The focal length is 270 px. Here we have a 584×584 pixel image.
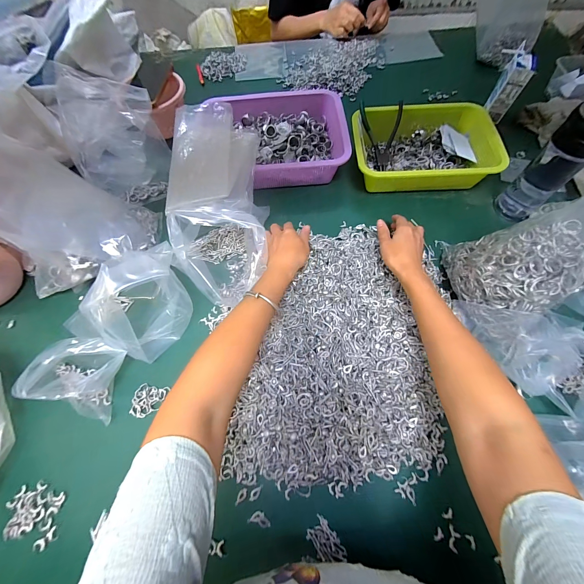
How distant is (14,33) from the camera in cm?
50.1

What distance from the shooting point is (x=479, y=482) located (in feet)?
0.80

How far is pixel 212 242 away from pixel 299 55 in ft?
2.16

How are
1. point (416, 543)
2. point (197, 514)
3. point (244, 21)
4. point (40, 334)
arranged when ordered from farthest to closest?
point (244, 21)
point (40, 334)
point (416, 543)
point (197, 514)

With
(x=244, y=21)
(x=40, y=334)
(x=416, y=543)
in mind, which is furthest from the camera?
(x=244, y=21)

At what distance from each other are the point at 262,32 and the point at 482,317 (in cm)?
142.6

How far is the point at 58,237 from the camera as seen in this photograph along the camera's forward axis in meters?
0.41

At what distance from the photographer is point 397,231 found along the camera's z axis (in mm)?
426

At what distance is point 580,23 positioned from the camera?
164.7cm

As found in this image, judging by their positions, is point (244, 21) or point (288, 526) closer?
point (288, 526)

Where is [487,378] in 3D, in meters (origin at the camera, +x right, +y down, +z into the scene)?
(0.204, 0.090, 0.276)

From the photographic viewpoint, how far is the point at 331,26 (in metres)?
0.78

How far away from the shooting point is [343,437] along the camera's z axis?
350 mm

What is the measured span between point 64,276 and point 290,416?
17.20 inches

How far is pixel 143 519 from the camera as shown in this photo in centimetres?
17.6

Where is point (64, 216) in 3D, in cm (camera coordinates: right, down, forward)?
(-36.2, -12.0, 42.3)

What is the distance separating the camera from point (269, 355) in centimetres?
39.5

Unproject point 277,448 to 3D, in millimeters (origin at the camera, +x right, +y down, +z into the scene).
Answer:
(-20, 208, 352)

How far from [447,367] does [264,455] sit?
0.26 meters

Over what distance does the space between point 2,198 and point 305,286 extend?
46.2cm

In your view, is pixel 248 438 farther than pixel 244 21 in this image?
No

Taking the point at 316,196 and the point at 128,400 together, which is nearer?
the point at 128,400

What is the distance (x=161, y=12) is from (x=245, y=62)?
3.872 feet
